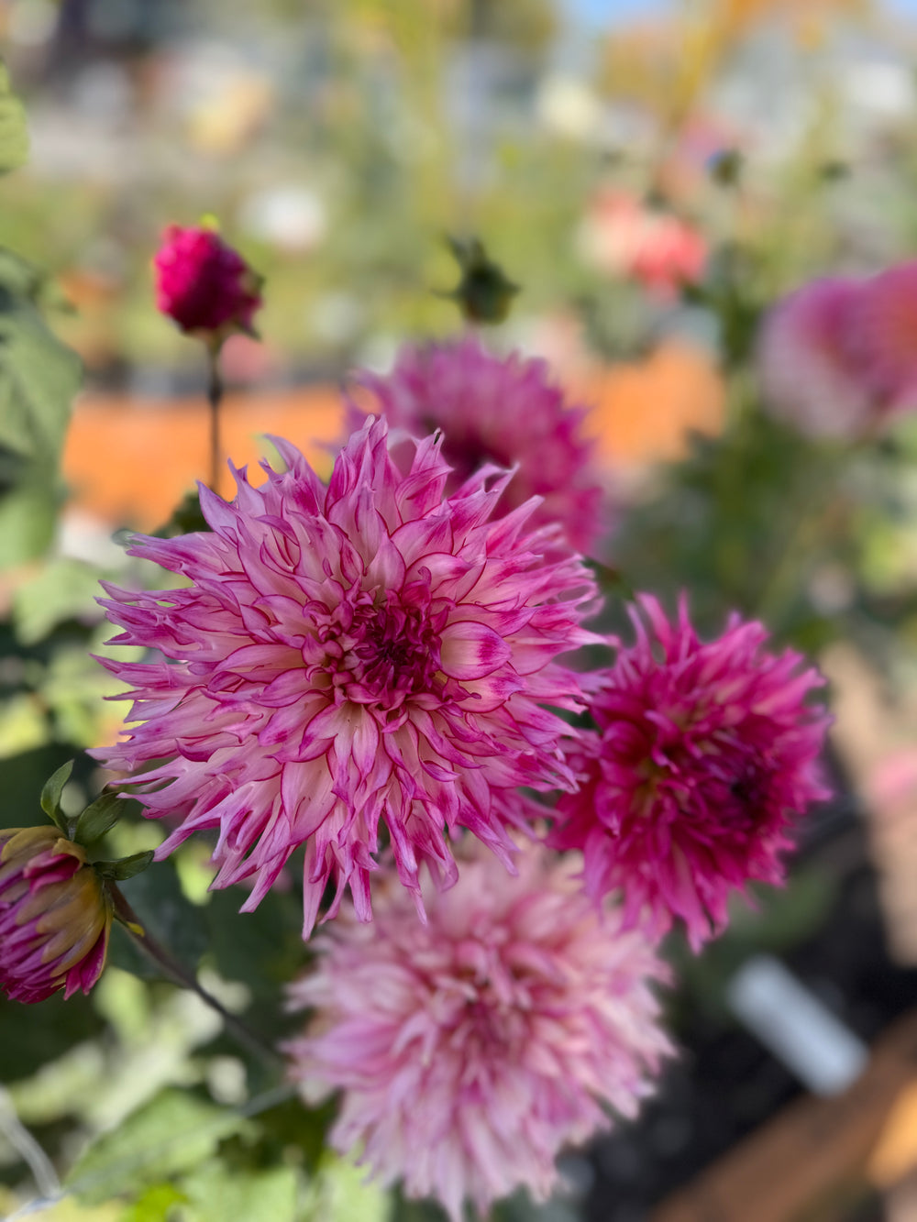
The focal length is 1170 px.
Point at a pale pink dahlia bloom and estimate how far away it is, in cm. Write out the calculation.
Pixel: (350, 670)
Endpoints: (138, 795), (578, 560)
Size in pixels = √((578 - 138)² + (795 - 560)²) = 499 px
Physical size ≈ 13.2 cm
Depth = focal length · physical size / size in pixels = 1170 · 13.2 / 499 = 30.9 cm
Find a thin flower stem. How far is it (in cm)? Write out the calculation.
Pixel: (189, 978)
Endpoints: (108, 887), (277, 1066)
Size in pixels = √((277 - 108)² + (1066 - 887)²) = 246 px
Physical size ≈ 7.1 cm
Depth = focal length · physical size / size in pixels = 1170 · 7.1 / 246 = 33.8 cm
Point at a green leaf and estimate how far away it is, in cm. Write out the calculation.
Pixel: (152, 1147)
Endpoints: (68, 1187), (227, 1108)
Size in pixels = √((227 - 68)² + (1187 - 1108)²) = 178 px
Physical size ≈ 6.4 cm
Depth = focal length · physical size / size in pixels = 1170 · 6.4 / 178 = 42.1 cm
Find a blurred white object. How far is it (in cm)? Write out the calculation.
Pixel: (796, 1027)
Endpoints: (739, 971), (853, 1082)
Size in pixels = √((853 - 739)² + (1082 - 971)²) = 159 px
Physical size ≈ 11.9 cm
Depth = focal length · physical size / size in pixels = 1170 · 11.9 / 159 = 87.6 cm
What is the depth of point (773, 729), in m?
0.356
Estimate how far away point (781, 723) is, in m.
0.360
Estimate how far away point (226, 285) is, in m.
0.394
